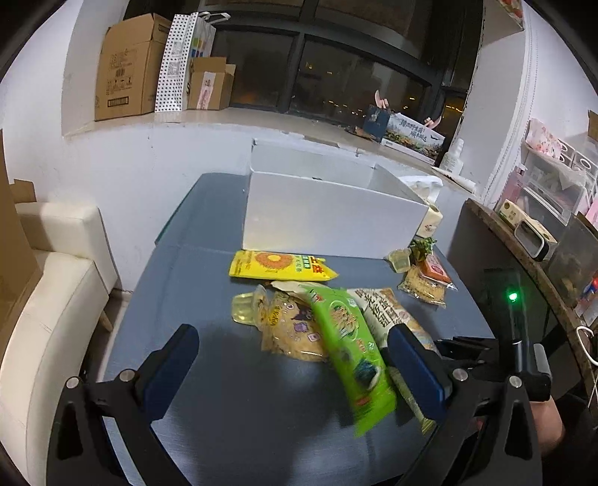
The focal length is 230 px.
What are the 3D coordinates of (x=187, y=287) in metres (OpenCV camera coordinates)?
(-0.128, 0.034, 0.252)

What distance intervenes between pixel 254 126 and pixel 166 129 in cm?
22.2

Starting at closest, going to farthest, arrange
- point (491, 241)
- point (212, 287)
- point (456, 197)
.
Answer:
point (212, 287), point (456, 197), point (491, 241)

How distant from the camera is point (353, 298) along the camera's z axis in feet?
0.79

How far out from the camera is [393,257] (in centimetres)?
36.6

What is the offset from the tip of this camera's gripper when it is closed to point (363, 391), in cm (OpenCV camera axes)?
(5.7, 7.5, 3.1)

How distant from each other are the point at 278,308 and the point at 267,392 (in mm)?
90

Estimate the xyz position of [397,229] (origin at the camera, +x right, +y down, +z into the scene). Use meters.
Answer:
(0.166, -0.048, 0.345)

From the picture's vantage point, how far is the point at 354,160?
18.14 inches

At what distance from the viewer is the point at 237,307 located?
22.4 centimetres

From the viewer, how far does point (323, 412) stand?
0.18 m

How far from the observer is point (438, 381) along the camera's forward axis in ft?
0.20

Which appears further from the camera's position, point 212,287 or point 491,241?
point 491,241

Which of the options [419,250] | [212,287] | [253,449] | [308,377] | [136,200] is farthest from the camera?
[136,200]

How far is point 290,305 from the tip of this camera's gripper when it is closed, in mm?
118

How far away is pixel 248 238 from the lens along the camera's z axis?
0.32m

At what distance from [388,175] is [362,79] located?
77.4 centimetres

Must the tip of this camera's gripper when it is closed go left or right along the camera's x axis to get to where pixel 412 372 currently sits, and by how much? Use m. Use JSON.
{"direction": "right", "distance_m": 0.049}

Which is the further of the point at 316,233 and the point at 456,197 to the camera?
the point at 456,197

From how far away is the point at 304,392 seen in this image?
19.1cm

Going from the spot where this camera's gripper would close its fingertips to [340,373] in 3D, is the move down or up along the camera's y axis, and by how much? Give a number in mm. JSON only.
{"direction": "down", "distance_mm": 68}

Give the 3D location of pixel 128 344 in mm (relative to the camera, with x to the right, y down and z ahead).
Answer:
(-169, 87, 176)

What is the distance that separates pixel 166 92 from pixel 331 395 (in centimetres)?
92.7

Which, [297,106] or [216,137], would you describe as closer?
[216,137]

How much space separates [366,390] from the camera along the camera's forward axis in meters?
0.16

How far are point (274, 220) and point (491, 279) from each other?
134.0cm

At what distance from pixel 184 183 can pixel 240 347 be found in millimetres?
493
